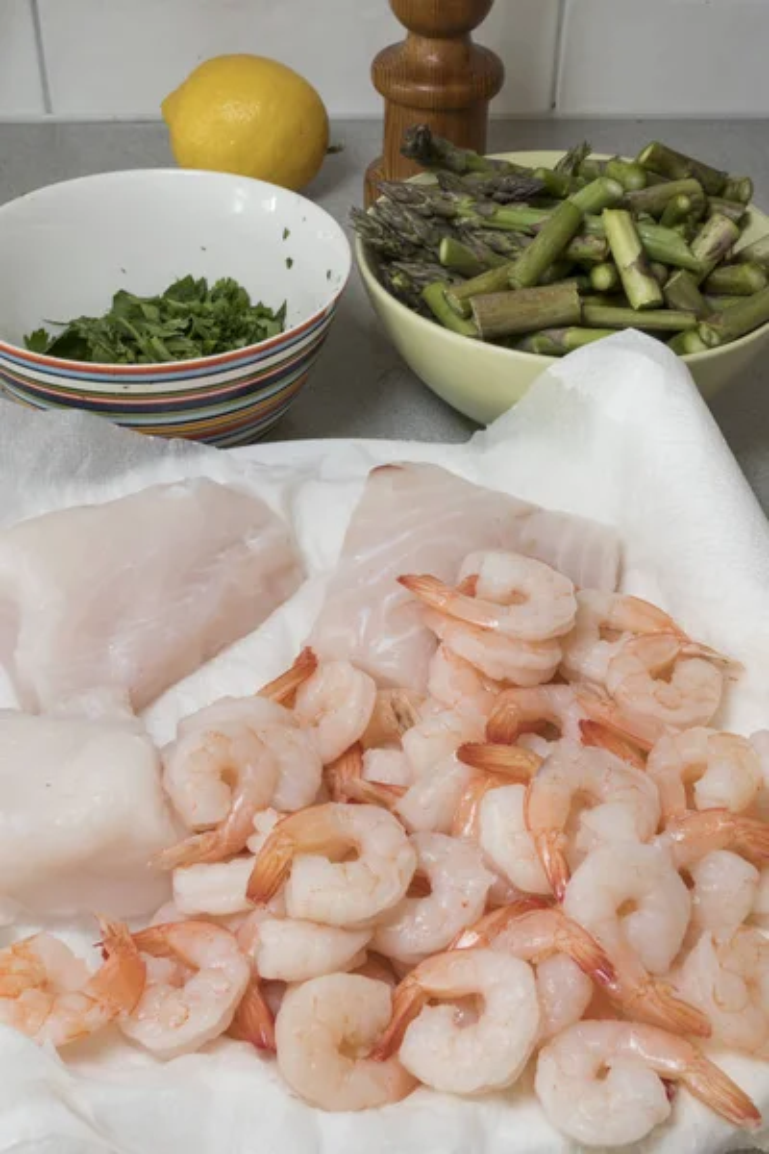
hey which is further back, the point at (262, 802) or the asparagus spear located at (450, 154)
Reply in plain English.
=> Probably the asparagus spear located at (450, 154).
Estimate the camera's range to the pink shrimp tail located at (721, 1093). Reply in plain English.
=> Depth: 56.0 cm.
Find the depth of the white fish fillet located at (437, 545). Reply in plain English.
=> That's 71.0 cm.
Give the depth of the lemon relative to the camera. Reply in plain English.
=> The camera is 92.2 cm from the lemon.
Of the two, the cooked shrimp located at (627, 1081) and the point at (175, 601), which one is farther back? Reply in plain English.
=> It would be the point at (175, 601).
From where this photo was taken, how far away is the point at (198, 512)? Reply in plain English.
=> The point at (198, 512) sits about 71.3 cm away.
